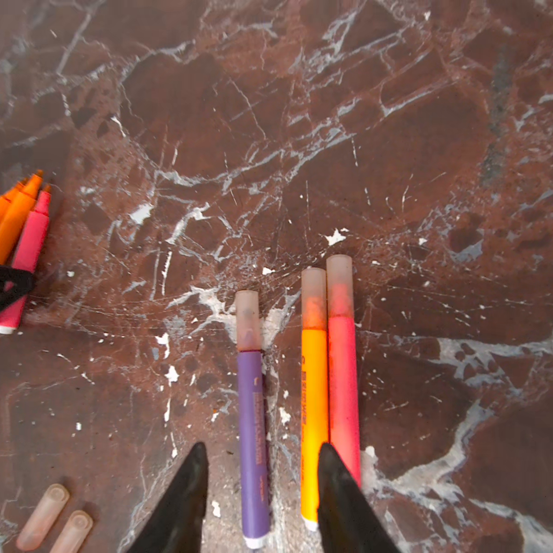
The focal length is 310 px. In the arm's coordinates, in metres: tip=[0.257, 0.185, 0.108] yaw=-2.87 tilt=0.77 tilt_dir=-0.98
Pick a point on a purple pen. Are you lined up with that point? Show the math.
Purple pen: at (252, 431)
Going straight down, the gripper lands at: (302, 414)
Offset right in the image ≈ -0.029 m
Offset up in the image ≈ -0.008 m
Image right, in the arm's axes = (cos(yaw), sin(yaw)) = (cos(-2.87), sin(-2.87)) = (-0.963, -0.268)
Image up, in the arm's axes = (-sin(yaw), cos(yaw)) = (0.268, -0.963)
Move = offset right × image right + offset up × image up = -0.029 × (-0.963, -0.268) + (-0.008) × (0.268, -0.963) = (0.026, 0.015) m
Goal = tip + move = (0.257, 0.185) + (0.026, 0.015) = (0.283, 0.200) m
Length of the move = √(0.026² + 0.015²) = 0.030 m
Lined up (within 0.02 m)? 0.030 ≥ 0.02, so no
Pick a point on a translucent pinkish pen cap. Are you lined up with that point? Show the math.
Translucent pinkish pen cap: at (246, 296)
Going straight down, the gripper lands at: (302, 414)
Offset right in the image ≈ -0.034 m
Offset up in the image ≈ 0.067 m
Image right, in the arm's axes = (cos(yaw), sin(yaw)) = (cos(-2.87), sin(-2.87)) = (-0.963, -0.268)
Image up, in the arm's axes = (-sin(yaw), cos(yaw)) = (0.268, -0.963)
Move = offset right × image right + offset up × image up = -0.034 × (-0.963, -0.268) + 0.067 × (0.268, -0.963) = (0.051, -0.055) m
Goal = tip + move = (0.257, 0.185) + (0.051, -0.055) = (0.308, 0.130) m
Length of the move = √(0.051² + (-0.055)²) = 0.075 m
Lined up (within 0.02 m)? 0.075 ≥ 0.02, so no
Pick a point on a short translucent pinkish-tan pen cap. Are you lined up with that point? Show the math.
Short translucent pinkish-tan pen cap: at (55, 496)
Going straight down, the gripper lands at: (302, 414)
Offset right in the image ≈ -0.174 m
Offset up in the image ≈ -0.055 m
Image right, in the arm's axes = (cos(yaw), sin(yaw)) = (cos(-2.87), sin(-2.87)) = (-0.963, -0.268)
Image up, in the arm's axes = (-sin(yaw), cos(yaw)) = (0.268, -0.963)
Move = offset right × image right + offset up × image up = -0.174 × (-0.963, -0.268) + (-0.055) × (0.268, -0.963) = (0.153, 0.100) m
Goal = tip + move = (0.257, 0.185) + (0.153, 0.100) = (0.410, 0.285) m
Length of the move = √(0.153² + 0.100²) = 0.183 m
Lined up (within 0.02 m)? 0.183 ≥ 0.02, so no
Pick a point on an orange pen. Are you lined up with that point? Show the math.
Orange pen: at (3, 240)
Going straight down, the gripper lands at: (302, 414)
Offset right in the image ≈ -0.263 m
Offset up in the image ≈ 0.130 m
Image right, in the arm's axes = (cos(yaw), sin(yaw)) = (cos(-2.87), sin(-2.87)) = (-0.963, -0.268)
Image up, in the arm's axes = (-sin(yaw), cos(yaw)) = (0.268, -0.963)
Move = offset right × image right + offset up × image up = -0.263 × (-0.963, -0.268) + 0.130 × (0.268, -0.963) = (0.288, -0.055) m
Goal = tip + move = (0.257, 0.185) + (0.288, -0.055) = (0.545, 0.130) m
Length of the move = √(0.288² + (-0.055)²) = 0.293 m
Lined up (within 0.02 m)? 0.293 ≥ 0.02, so no
